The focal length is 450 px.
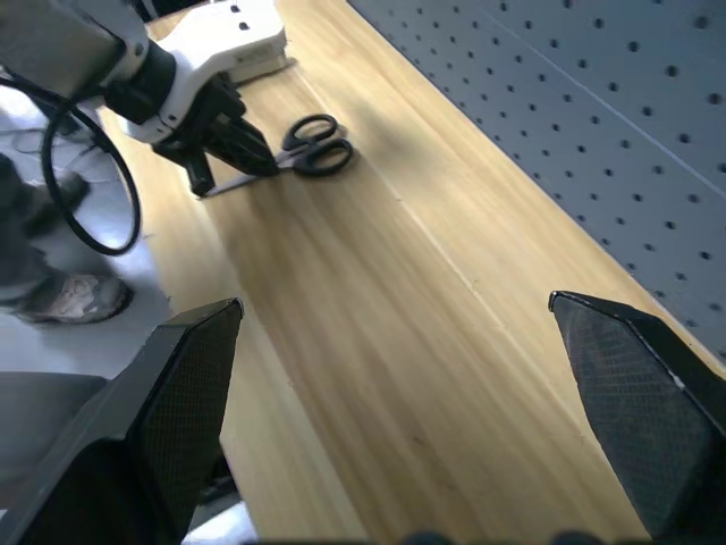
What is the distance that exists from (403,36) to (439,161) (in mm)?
165

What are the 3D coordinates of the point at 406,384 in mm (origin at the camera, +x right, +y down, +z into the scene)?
(29, 67, 271)

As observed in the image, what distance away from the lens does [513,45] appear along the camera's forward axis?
310 mm

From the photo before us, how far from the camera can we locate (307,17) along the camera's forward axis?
476 mm

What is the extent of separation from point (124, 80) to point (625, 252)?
0.344 meters

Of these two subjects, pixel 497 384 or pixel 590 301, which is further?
pixel 497 384

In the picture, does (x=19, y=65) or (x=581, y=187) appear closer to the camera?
(x=19, y=65)

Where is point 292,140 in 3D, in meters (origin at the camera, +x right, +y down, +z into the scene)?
(-0.057, -0.113, 0.379)

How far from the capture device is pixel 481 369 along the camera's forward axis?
27.3cm

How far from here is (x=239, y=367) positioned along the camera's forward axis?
0.286m

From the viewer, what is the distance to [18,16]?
0.684ft

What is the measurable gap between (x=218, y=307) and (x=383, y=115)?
33.0 centimetres

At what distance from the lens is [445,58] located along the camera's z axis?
0.391m

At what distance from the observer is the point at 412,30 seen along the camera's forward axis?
41.6cm

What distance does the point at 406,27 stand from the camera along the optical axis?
16.64 inches

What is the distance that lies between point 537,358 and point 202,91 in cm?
27.2

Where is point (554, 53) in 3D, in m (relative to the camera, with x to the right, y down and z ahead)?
(0.124, -0.140, 0.280)

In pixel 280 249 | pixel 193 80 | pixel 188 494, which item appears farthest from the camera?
pixel 280 249

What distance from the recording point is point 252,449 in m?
0.261

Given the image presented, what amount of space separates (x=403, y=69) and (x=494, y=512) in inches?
14.55

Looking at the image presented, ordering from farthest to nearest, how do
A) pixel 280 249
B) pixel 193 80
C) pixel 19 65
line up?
pixel 280 249
pixel 193 80
pixel 19 65

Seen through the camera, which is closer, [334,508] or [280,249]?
[334,508]

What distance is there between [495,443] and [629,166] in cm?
18.7
